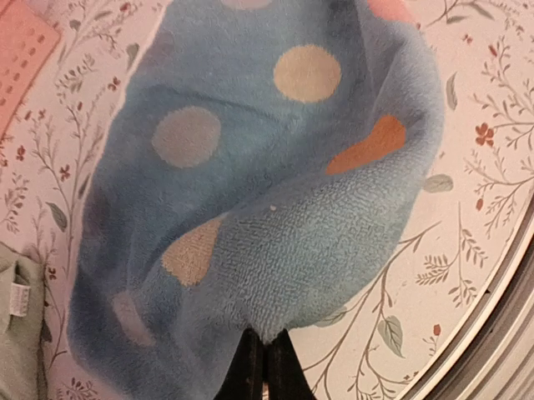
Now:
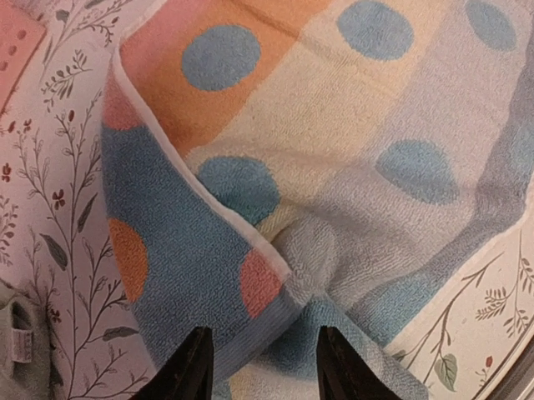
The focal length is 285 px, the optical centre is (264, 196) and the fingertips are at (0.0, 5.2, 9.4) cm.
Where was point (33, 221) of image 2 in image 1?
[41, 192]
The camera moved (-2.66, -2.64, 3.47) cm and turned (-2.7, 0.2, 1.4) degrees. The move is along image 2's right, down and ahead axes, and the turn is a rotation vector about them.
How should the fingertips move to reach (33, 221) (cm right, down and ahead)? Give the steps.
Match in image 1: (41, 192)
Lens distortion: too large to triangulate
Depth ≈ 16.1 cm
Right of the camera ≈ -16.9 cm
Down from the camera ≈ 1.8 cm
From the fingertips = (right, down, depth) − fingertips = (-16.9, 1.8, 16.1) − (0.0, 5.2, 9.4) = (-16.9, -3.4, 6.7) cm
Is that point where the fingertips would close? no
